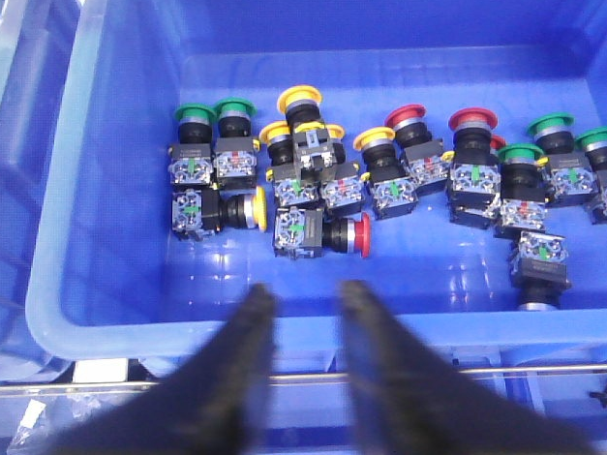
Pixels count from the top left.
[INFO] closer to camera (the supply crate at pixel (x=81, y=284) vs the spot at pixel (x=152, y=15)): the supply crate at pixel (x=81, y=284)
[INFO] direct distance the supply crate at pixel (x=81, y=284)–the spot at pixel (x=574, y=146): 0.401 m
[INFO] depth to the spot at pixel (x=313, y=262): 0.396 m
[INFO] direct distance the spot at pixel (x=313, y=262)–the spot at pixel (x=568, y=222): 0.220 m
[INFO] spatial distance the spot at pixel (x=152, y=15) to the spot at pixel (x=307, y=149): 0.169 m
